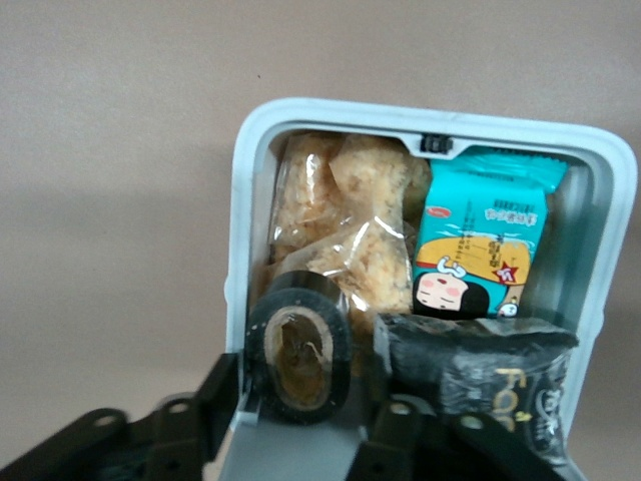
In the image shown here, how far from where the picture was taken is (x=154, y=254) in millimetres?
275

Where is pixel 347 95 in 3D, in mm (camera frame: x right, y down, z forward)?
(15, -97, 252)

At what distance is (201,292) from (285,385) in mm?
151

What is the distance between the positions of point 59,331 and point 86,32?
21.0cm

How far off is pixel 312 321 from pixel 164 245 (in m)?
0.173

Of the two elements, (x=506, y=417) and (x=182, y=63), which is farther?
(x=182, y=63)

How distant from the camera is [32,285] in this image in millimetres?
281

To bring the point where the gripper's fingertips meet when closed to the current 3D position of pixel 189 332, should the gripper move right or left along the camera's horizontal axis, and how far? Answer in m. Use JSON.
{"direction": "left", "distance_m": 0.089}

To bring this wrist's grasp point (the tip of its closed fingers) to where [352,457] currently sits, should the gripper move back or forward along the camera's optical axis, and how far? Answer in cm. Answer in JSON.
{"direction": "back", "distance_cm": 2.2}

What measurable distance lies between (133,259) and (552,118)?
302 mm

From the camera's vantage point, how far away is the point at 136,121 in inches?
10.14

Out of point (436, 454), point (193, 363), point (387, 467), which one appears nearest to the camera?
point (387, 467)

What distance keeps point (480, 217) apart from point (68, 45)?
0.273 m

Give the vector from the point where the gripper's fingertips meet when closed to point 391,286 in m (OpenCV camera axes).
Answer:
(0.039, -0.045, 0.000)

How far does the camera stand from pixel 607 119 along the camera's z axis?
253 millimetres

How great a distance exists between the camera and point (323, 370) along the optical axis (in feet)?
0.482

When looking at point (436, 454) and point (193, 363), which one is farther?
point (193, 363)

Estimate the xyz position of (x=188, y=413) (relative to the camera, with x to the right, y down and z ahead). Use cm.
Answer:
(-3.9, 4.9, 11.3)

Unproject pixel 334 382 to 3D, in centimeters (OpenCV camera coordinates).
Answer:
(0.4, 5.1, 14.4)

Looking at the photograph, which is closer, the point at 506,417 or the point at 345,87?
the point at 506,417

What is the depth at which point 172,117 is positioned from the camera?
25.7 cm

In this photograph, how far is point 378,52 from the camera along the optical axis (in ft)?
0.811

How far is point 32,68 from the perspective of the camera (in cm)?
25.2

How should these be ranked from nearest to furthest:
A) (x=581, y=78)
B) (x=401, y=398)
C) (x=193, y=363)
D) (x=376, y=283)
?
1. (x=401, y=398)
2. (x=376, y=283)
3. (x=581, y=78)
4. (x=193, y=363)

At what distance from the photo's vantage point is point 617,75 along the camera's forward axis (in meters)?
0.248

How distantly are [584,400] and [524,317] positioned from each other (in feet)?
0.599

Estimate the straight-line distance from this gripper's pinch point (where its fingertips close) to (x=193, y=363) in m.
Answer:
0.157
